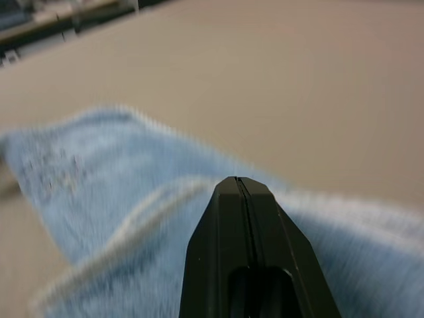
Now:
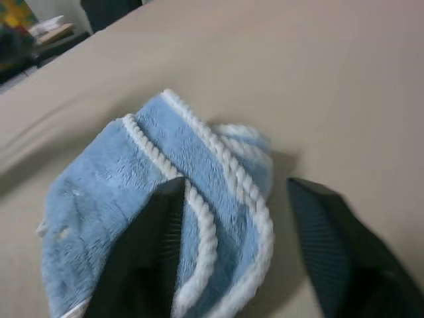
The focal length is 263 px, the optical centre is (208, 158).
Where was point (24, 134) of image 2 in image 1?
[37, 99]
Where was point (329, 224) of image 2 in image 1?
on the gripper
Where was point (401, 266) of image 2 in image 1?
on the gripper
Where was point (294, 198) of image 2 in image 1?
on the gripper
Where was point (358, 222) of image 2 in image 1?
on the gripper
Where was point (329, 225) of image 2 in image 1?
on the gripper
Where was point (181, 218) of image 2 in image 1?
on the gripper
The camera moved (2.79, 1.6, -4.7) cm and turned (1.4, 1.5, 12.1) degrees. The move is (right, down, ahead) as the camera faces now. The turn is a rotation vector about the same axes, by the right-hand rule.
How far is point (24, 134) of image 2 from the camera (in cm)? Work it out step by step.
Match in image 1: (37, 99)
Lens distortion: small
Without the rotation = (37, 99) rotated by (-1.4, -1.5, -12.1) degrees = (20, 143)
Shift in y = 143 - 134 = 9 px, too small to triangulate
Depth by eye ≈ 35.5 cm
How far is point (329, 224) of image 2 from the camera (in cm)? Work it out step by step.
Match in image 1: it moves with the camera, so can't triangulate
Depth by eye ≈ 7.0 cm
